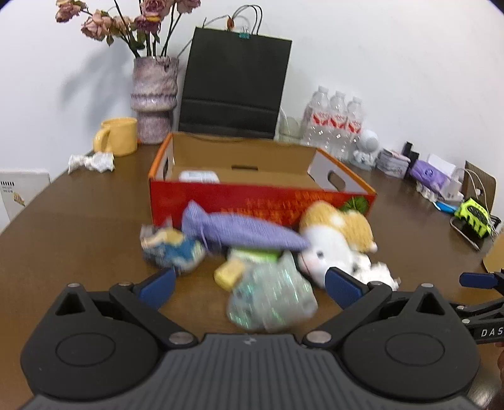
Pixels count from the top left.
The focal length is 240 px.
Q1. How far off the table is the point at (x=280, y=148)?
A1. approximately 59 mm

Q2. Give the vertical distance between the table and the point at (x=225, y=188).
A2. approximately 67 mm

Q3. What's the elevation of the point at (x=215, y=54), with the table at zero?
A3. approximately 257 mm

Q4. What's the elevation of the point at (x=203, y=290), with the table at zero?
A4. approximately 0 mm

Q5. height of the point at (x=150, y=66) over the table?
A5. approximately 217 mm

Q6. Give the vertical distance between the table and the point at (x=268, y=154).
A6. approximately 43 mm

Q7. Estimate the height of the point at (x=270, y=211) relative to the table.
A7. approximately 35 mm

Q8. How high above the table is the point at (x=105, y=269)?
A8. approximately 0 mm

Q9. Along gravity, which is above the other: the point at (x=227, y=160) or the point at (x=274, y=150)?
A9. the point at (x=274, y=150)

